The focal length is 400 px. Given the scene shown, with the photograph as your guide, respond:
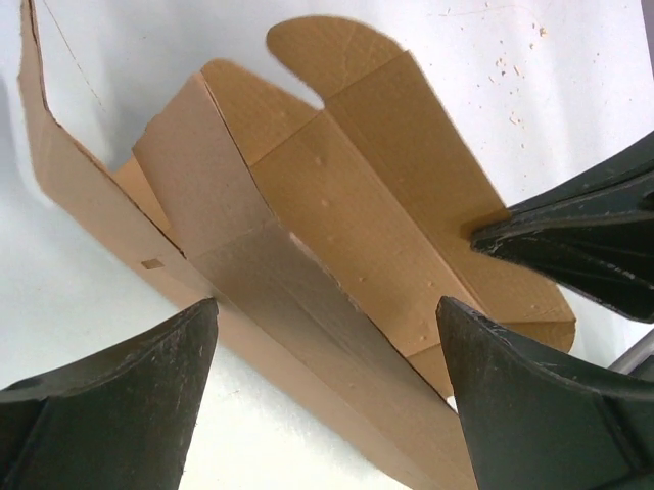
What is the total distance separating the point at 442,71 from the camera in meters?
0.316

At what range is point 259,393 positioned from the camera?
245 mm

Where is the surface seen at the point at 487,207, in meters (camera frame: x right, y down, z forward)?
(0.073, -0.021, 0.177)

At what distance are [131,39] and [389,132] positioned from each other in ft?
0.503

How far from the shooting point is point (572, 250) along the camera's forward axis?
16.5 centimetres

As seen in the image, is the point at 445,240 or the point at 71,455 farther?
the point at 445,240

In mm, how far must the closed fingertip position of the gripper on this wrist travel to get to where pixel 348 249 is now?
64

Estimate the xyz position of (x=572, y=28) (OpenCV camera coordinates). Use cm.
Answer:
(26.8, -24.8, 41.8)

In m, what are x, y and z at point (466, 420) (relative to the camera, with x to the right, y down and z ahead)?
(0.042, 0.050, 0.118)

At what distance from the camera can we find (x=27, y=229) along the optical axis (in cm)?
18.7

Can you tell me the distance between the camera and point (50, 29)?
0.630ft

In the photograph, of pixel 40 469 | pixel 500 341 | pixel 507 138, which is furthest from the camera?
pixel 507 138

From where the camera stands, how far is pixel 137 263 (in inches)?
7.69

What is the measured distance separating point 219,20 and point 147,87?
0.203ft

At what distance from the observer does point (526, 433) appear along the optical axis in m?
0.081

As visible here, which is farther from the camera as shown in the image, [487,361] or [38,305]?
[38,305]

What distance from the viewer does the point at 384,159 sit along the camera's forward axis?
0.585 ft

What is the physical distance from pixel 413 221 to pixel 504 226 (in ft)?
0.140

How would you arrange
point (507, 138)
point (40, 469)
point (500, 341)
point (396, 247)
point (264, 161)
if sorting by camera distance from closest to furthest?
point (40, 469)
point (500, 341)
point (264, 161)
point (396, 247)
point (507, 138)

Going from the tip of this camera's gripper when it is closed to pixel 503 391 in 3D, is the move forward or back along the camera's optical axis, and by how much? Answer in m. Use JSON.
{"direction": "back", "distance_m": 0.058}

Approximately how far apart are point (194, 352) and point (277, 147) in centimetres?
9.8

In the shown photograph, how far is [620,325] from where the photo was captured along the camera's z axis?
45.5cm

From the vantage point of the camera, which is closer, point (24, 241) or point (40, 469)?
point (40, 469)

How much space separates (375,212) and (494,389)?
0.114 m

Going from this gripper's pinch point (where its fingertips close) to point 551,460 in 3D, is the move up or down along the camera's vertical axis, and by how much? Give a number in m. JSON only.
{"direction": "down", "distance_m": 0.021}

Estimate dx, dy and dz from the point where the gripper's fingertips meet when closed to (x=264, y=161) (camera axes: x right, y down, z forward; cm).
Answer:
(-2.7, -6.0, 3.2)

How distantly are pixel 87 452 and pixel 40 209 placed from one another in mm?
164
